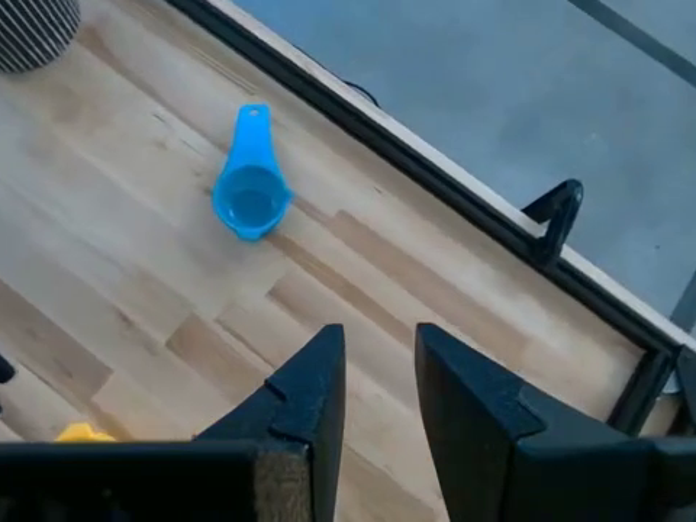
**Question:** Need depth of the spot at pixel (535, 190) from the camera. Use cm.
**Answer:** 143.7 centimetres

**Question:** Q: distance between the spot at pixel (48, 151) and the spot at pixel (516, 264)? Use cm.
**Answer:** 47.7 centimetres

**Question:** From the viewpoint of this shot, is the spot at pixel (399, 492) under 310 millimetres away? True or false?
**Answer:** false

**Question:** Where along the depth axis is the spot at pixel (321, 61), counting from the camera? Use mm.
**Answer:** 1463 millimetres

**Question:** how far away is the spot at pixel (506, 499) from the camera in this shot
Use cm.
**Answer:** 6.3 centimetres

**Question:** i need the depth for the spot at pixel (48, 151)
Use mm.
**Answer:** 453 millimetres

